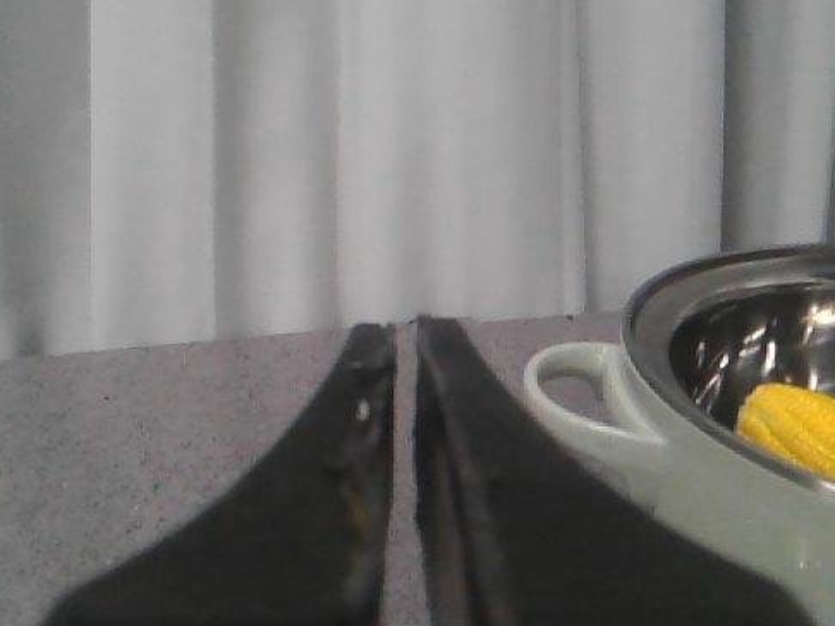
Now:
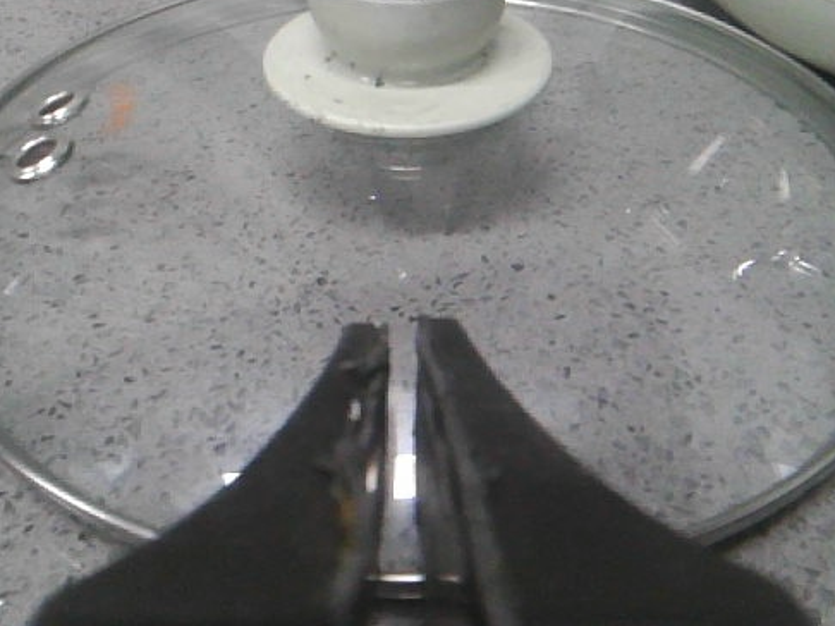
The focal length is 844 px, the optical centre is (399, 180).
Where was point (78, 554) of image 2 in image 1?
out of view
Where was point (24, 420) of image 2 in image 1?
out of view
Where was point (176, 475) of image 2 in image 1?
out of view
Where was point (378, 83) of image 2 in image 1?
out of view
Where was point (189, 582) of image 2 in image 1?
on the gripper
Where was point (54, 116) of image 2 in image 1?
out of view
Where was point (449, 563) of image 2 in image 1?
on the gripper
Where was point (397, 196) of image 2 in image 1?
out of view
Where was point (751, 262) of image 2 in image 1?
out of view
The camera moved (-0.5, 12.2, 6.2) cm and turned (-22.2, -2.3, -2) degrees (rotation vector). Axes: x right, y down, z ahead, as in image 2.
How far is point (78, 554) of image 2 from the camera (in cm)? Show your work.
In image 1: out of view, so can't triangulate
Depth by eye ≈ 14.1 cm
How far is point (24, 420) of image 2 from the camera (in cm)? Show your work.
In image 1: out of view, so can't triangulate
Depth by eye ≈ 16.3 cm
